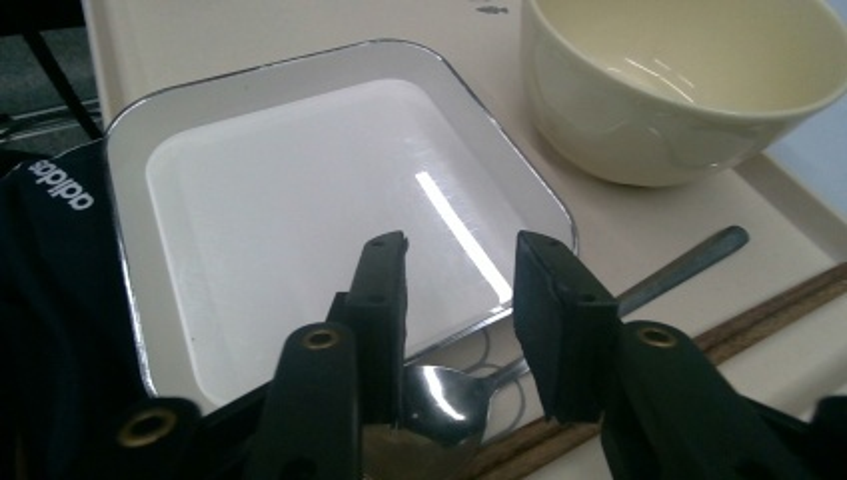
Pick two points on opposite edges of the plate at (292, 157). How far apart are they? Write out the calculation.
Real span ≈ 16.8 cm
Edges: (127, 266), (527, 162)
Apparent span = sqrt((527 - 127)^2 + (266 - 162)^2) = 413 px
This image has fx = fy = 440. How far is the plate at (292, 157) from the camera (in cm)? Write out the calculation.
Distance = focal length * real span / apparent span = 440 * 16.8 / 413 = 17.9 cm
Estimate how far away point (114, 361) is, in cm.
20.8
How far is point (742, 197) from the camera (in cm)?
20.0
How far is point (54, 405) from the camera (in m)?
0.196
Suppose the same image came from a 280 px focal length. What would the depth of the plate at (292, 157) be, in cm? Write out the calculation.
Distance = focal length * real span / apparent span = 280 * 16.8 / 413 = 11.4 cm
